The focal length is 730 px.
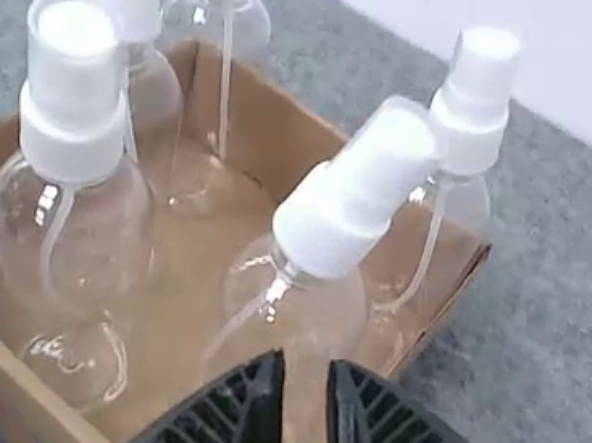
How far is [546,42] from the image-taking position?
15.92 inches

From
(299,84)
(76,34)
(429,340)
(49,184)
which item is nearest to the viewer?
(76,34)

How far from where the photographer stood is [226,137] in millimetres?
319

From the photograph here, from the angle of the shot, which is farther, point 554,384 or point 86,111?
point 554,384

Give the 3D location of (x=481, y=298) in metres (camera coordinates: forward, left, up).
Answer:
(0.316, -0.082, -0.034)

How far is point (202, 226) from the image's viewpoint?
1.016ft

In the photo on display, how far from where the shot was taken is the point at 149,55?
22.7cm

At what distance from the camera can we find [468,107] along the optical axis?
19.4 cm

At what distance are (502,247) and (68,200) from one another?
22.1 cm

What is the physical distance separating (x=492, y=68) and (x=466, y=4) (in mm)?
253

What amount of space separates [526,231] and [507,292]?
0.044 m

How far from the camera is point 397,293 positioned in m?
0.292

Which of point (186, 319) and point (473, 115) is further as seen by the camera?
point (186, 319)

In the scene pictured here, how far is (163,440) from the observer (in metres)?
0.104

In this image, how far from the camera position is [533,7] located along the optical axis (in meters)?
0.398

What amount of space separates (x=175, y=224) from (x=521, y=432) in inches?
6.43

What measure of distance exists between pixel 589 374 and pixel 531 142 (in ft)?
0.493

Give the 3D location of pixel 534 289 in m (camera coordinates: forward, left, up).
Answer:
(0.326, -0.110, -0.031)

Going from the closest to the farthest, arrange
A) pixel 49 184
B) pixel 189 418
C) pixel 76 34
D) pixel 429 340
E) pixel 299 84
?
pixel 189 418 → pixel 76 34 → pixel 49 184 → pixel 429 340 → pixel 299 84

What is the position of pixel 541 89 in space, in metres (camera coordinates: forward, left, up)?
(0.419, -0.144, 0.078)

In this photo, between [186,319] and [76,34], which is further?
[186,319]

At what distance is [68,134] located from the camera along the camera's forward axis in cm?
16.3

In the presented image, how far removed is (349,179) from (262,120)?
0.139 metres
